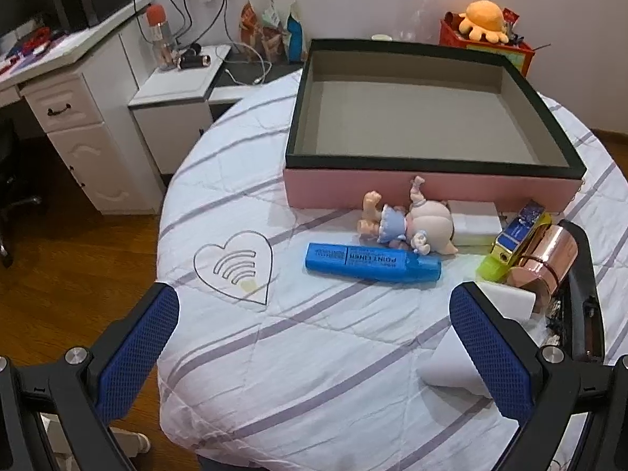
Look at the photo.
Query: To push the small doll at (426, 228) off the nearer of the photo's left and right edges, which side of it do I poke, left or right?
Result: left
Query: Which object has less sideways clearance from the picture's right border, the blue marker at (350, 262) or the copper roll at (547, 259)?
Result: the copper roll
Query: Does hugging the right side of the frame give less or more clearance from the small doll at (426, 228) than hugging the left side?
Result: less
